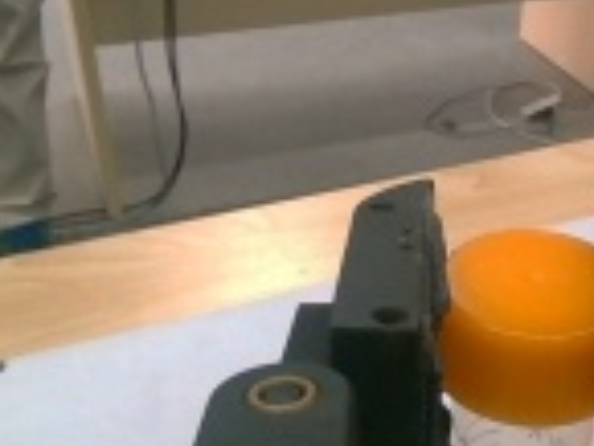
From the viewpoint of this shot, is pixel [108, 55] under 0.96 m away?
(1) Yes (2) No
2

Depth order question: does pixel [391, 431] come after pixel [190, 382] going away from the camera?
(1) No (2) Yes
1

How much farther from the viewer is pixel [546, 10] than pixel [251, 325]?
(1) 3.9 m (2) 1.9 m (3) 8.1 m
2

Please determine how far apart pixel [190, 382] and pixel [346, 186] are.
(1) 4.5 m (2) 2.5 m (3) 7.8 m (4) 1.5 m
4

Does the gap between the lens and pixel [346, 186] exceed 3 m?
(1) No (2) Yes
1

